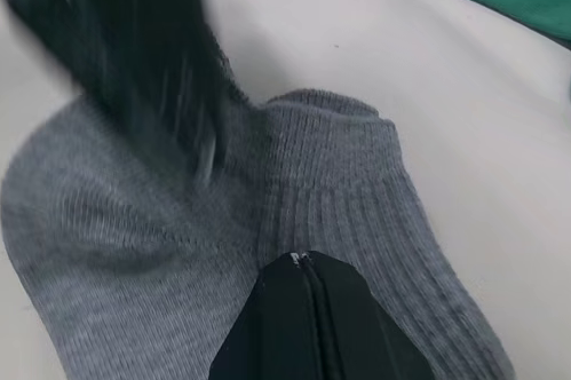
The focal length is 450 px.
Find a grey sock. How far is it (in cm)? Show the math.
Position in the image: (136, 268)
Edges: (59, 352), (418, 200)
Size in pixels = √((418 - 59)² + (352 - 200)²) = 390 px
Real size ≈ 9.4 cm
Distance = focal length × real size / size in pixels = 450 × 9.4 / 390 = 10.8 cm
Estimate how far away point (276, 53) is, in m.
0.195
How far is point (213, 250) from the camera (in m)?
0.108
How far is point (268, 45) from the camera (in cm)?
20.0
